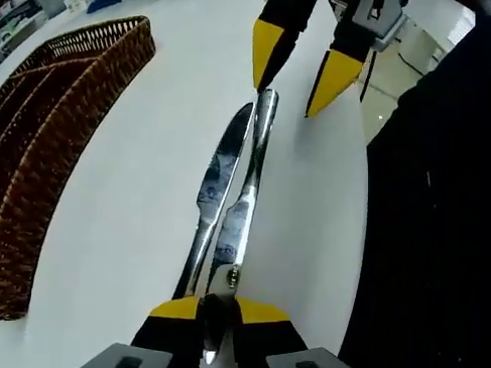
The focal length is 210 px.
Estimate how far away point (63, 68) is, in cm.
15.7
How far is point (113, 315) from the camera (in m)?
0.112
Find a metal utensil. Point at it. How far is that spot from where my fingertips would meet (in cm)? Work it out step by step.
Where the fingertips would meet: pixel (216, 275), depth ≈ 12.4 cm
Metal utensil: pixel (216, 182), depth ≈ 14.8 cm
Forward = object depth − fingertip depth = 14.8 − 12.4 = 2.4 cm
Right of the fingertips ≈ 0.0 cm
Down from the fingertips ≈ -5.7 cm
Total distance = √(forward² + right² + down²) = √(2.4² + 0.0² + (-5.7)²) = 6.2 cm
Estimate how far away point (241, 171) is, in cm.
15.1
